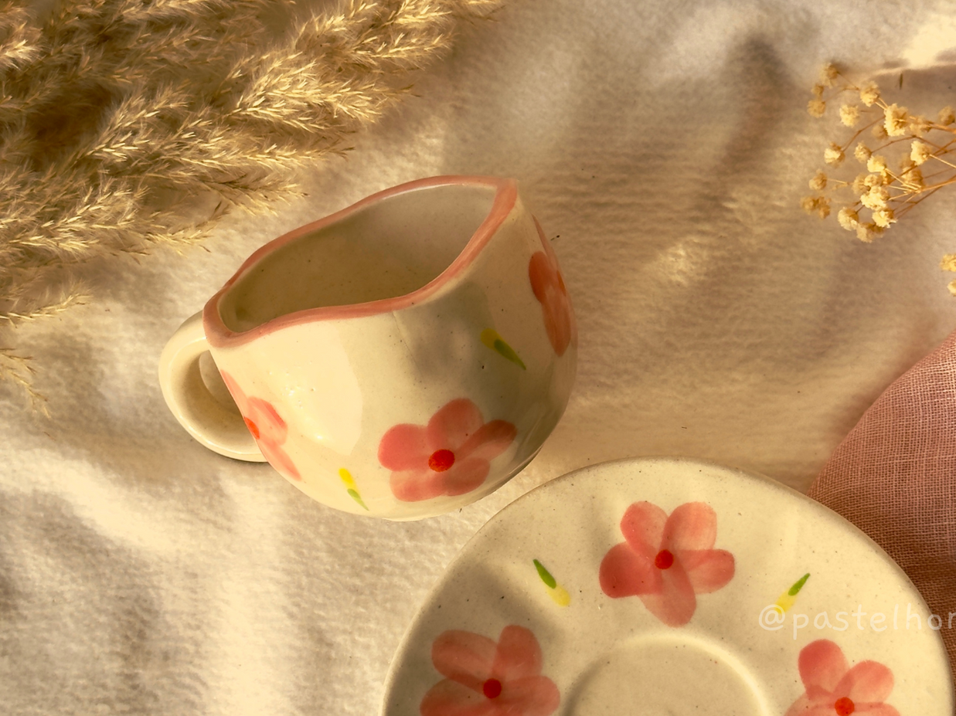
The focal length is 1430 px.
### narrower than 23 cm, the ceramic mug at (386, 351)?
yes

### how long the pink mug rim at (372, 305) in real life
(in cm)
Around 7.8 cm long.

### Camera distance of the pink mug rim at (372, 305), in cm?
Depth: 31.9 cm.

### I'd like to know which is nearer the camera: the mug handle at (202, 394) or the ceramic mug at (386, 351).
Should be the ceramic mug.

